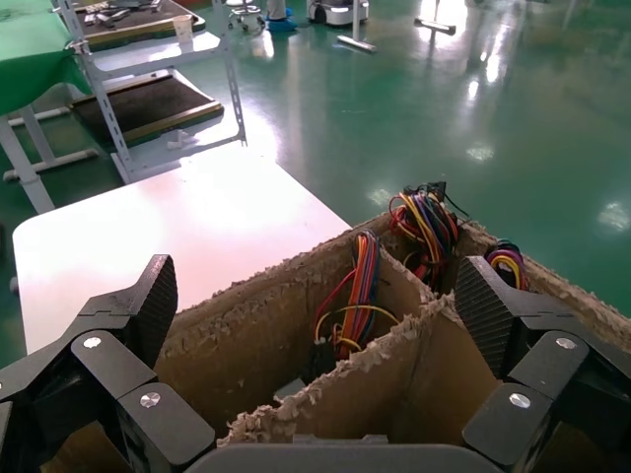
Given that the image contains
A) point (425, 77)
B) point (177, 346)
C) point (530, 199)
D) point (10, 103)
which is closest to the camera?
point (177, 346)

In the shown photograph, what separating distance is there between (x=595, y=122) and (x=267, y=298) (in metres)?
2.831

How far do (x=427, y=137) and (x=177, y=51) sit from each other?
1541 mm

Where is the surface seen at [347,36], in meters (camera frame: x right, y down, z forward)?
(0.292, -1.867, 4.056)

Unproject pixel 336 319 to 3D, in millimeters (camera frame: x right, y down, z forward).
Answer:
(18, 75, 389)

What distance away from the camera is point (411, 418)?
43.6cm

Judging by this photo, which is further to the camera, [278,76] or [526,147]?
[278,76]

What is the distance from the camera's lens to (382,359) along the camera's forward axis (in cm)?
32.6

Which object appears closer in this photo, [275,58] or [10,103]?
[10,103]

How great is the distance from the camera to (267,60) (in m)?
3.792

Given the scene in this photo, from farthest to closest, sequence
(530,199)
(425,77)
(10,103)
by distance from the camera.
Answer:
(425,77), (530,199), (10,103)

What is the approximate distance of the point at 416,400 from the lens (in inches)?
16.40

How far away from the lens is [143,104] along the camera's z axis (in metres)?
1.914

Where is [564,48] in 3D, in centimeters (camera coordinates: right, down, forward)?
(190.9, -144.7, 343.1)

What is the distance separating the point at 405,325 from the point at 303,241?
50.4cm

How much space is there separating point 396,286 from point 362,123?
2.484 metres

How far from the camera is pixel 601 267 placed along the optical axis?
5.677 feet

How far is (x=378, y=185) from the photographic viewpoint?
2.217m

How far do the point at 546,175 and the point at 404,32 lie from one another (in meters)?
2.481

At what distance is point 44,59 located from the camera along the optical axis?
3.890 feet

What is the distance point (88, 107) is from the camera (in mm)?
1937

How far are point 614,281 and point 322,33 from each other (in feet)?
11.497

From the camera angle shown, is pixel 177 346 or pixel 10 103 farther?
pixel 10 103
